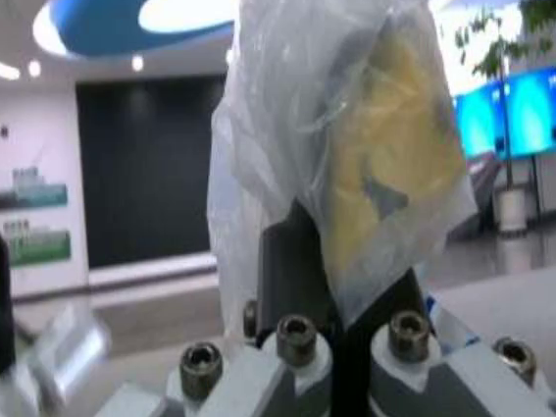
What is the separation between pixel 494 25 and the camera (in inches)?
230.73

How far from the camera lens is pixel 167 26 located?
5.711m

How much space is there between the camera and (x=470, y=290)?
297.5 cm

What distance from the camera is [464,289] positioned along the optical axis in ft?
9.845

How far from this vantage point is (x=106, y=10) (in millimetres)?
5265

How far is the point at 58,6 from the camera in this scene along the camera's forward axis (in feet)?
16.688

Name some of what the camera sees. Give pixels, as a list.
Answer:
- crumpled wrapper (341, 105)

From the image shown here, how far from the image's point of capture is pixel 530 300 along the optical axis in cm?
241.3

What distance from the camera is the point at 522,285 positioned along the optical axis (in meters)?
2.825
